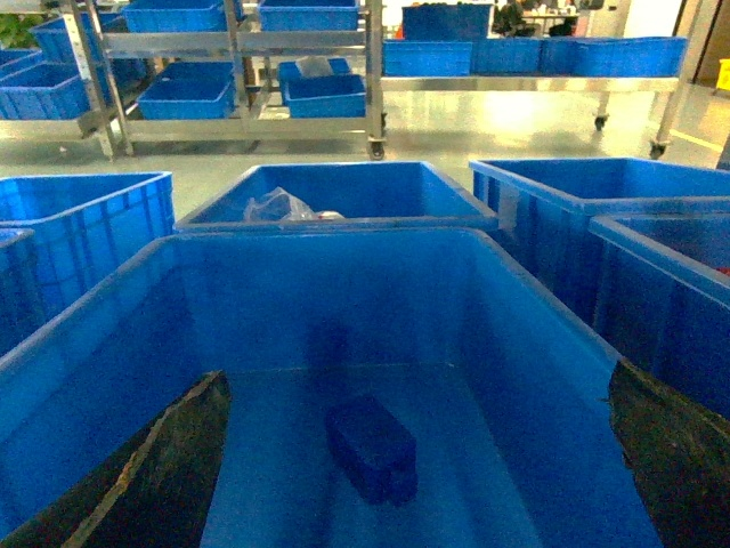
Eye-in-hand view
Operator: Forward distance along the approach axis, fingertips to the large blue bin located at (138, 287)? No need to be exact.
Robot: 10 in more.
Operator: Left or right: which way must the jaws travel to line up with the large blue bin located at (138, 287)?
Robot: Left!
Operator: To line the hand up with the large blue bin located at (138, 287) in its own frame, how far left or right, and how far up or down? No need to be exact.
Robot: It's 8 in left and 5 in down.
